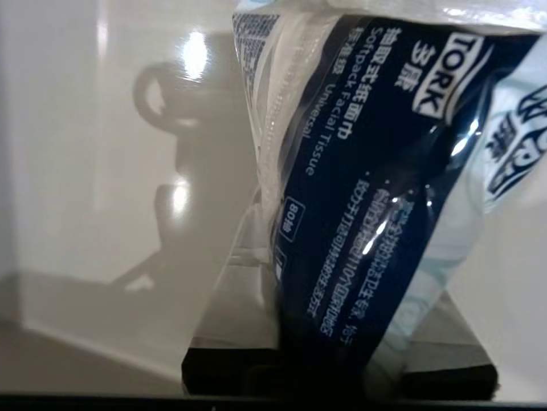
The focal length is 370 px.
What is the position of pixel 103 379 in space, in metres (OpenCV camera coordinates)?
(-0.105, 0.108, 0.230)

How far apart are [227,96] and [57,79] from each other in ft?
0.307

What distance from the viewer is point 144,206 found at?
0.210 metres

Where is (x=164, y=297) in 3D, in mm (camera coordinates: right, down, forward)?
(-67, 57, 228)

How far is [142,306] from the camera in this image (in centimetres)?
23.5

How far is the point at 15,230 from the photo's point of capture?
0.784 ft

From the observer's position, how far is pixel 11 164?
22.2 cm

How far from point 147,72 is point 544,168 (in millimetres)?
191

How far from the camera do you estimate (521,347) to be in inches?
7.24

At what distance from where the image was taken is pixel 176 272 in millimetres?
220

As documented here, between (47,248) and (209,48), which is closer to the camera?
(209,48)

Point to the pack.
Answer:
[375, 170]

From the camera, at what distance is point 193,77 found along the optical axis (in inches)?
7.13

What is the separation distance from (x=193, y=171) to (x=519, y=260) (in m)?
0.168

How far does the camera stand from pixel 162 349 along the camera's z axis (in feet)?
0.788

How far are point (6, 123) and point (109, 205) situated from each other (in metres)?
0.074
